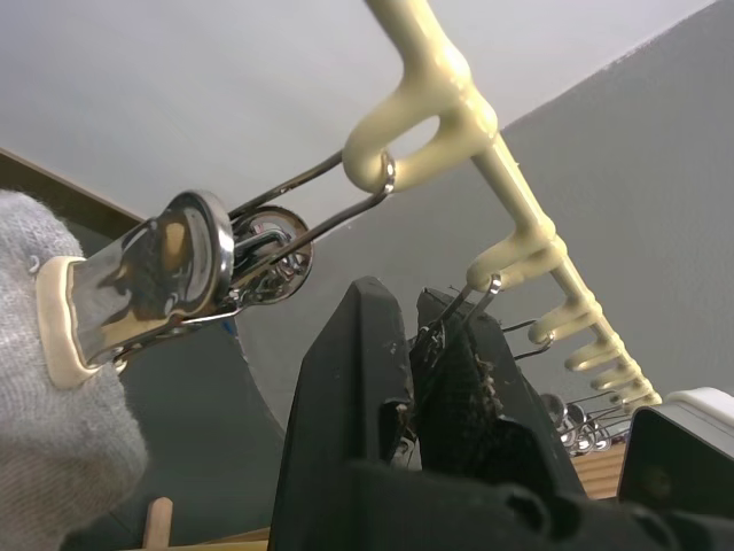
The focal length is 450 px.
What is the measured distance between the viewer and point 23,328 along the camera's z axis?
81mm

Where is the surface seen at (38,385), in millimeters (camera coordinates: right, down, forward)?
(-56, 19, 76)

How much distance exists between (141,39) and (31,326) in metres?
0.67

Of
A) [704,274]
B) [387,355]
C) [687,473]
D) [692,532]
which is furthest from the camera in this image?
[704,274]

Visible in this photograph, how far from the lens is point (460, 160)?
0.08m

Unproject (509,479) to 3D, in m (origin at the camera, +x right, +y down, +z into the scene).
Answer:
(0.021, 0.029, 0.063)

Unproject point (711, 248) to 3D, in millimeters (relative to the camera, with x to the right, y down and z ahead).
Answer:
(484, -33, 619)

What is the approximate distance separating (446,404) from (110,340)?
0.07m

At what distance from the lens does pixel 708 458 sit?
0.12m

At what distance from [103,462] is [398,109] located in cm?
8.5

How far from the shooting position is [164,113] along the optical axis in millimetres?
706

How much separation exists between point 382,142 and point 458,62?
0.056 ft

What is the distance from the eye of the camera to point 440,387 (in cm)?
7.7

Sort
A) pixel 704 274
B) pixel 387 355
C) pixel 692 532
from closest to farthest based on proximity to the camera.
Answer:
pixel 692 532
pixel 387 355
pixel 704 274

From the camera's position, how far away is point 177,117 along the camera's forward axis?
2.352 feet

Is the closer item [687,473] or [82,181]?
[687,473]

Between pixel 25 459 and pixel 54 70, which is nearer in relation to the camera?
pixel 25 459

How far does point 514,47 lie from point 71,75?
0.66 metres

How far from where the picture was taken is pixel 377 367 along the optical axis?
2.70 inches

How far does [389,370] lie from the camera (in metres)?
0.07

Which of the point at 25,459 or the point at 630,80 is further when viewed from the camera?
the point at 630,80

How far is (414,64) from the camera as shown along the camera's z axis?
68 mm
